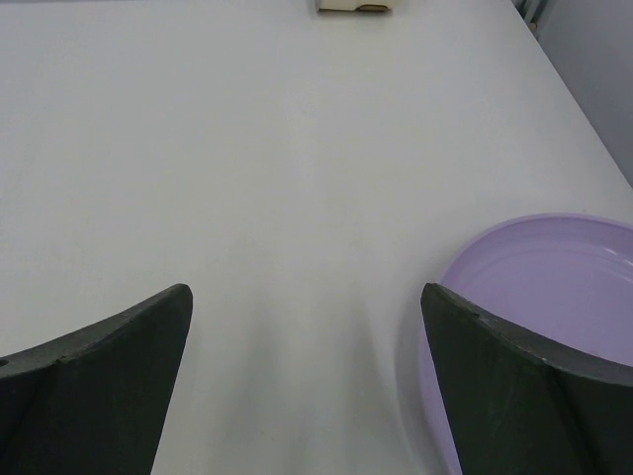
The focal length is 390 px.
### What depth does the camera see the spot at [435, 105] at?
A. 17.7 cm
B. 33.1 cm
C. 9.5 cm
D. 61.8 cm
B

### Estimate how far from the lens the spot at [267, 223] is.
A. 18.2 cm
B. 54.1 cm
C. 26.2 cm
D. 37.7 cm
C

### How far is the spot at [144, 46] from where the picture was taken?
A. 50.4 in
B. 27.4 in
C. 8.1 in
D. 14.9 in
D

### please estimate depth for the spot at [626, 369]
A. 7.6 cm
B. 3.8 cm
A

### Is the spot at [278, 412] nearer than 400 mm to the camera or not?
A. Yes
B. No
A

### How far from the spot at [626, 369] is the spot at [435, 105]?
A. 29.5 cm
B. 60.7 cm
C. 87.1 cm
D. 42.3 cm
A

